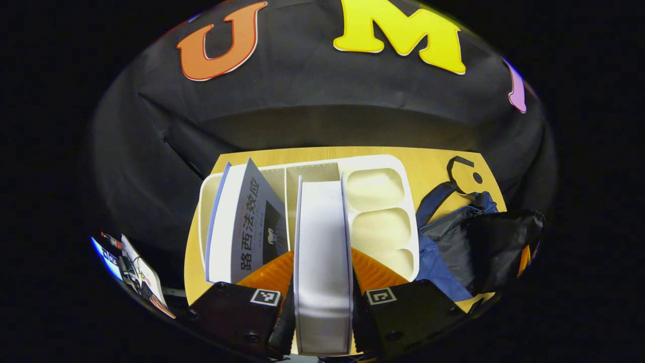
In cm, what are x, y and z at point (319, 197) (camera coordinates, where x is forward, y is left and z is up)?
(14.2, 0.3, -1.3)

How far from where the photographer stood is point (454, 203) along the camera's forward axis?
1.140ft

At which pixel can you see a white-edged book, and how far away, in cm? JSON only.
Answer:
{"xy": [322, 252], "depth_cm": 10.7}

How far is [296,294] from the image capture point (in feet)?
0.265

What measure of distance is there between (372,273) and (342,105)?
0.384m

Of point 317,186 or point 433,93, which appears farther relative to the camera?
point 433,93

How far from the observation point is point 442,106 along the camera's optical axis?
29.2 centimetres

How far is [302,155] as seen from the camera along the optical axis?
1.578 ft

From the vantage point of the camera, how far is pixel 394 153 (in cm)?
46.3

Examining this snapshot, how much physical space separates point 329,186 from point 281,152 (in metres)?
0.390

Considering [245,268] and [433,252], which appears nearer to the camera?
[245,268]

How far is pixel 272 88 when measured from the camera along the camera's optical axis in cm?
30.9

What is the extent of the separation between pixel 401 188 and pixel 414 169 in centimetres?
27.8

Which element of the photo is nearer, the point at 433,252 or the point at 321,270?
the point at 321,270

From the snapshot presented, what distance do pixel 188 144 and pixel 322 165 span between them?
24.60 inches

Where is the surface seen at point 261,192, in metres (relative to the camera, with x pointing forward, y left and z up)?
(0.198, 0.078, -0.012)

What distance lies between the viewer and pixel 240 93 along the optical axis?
31.0 centimetres

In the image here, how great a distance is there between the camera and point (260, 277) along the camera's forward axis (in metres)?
0.085

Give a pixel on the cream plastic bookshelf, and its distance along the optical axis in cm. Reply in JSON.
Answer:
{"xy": [383, 201], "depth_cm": 21.0}
